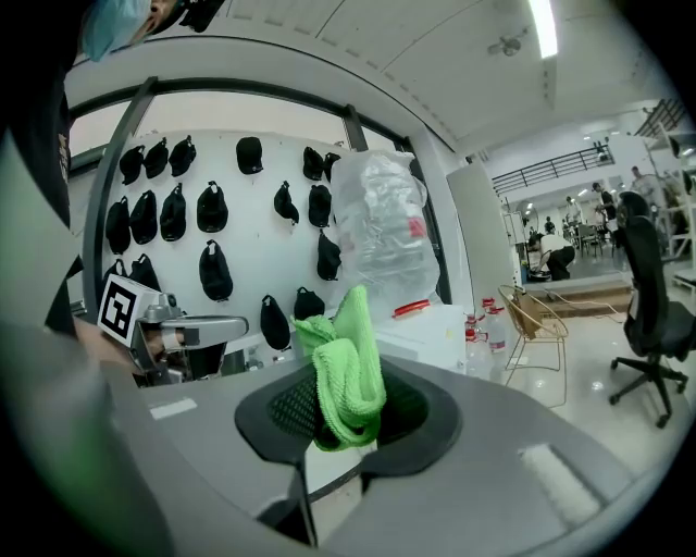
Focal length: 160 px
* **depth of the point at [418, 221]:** 40 cm
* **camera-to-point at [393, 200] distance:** 37 cm
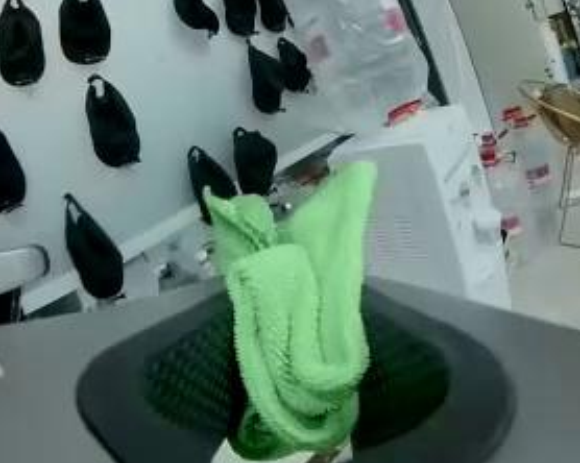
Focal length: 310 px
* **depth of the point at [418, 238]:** 72 cm
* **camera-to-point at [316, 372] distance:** 9 cm
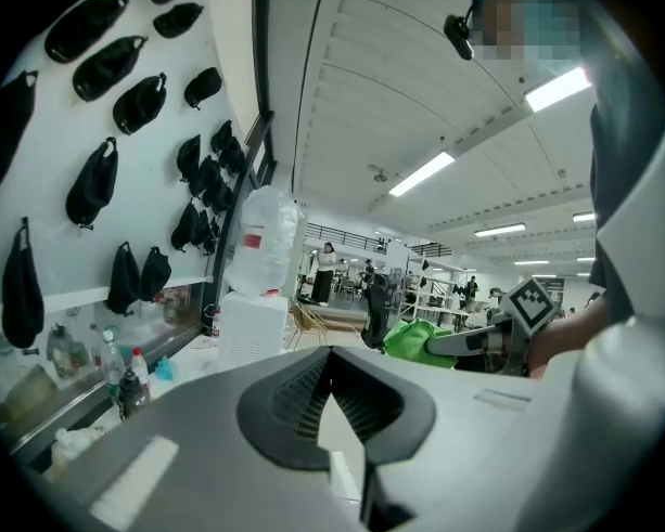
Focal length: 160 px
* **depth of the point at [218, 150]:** 80 cm
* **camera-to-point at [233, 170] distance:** 109 cm
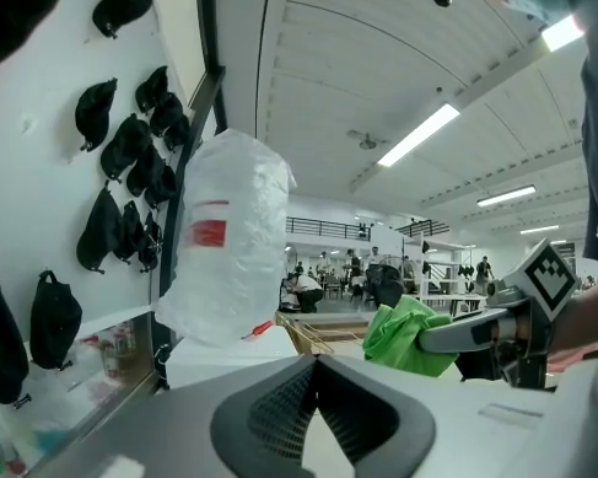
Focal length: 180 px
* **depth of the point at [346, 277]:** 442 cm
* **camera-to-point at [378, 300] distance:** 143 cm
